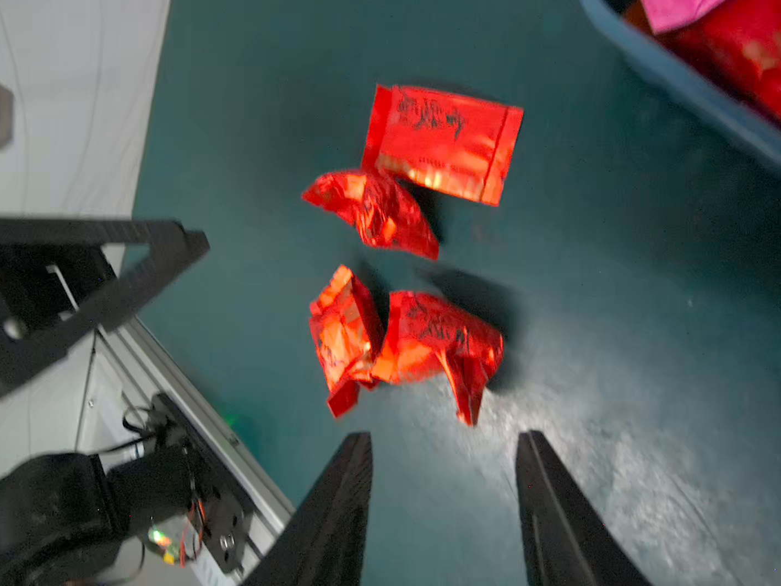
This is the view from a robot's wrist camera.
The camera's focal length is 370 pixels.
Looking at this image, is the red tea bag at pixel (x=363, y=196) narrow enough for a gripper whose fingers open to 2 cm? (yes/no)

No.

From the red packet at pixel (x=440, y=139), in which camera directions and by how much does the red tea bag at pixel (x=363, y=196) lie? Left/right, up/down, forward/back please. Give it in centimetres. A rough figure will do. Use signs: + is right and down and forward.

(-5, 3, -1)

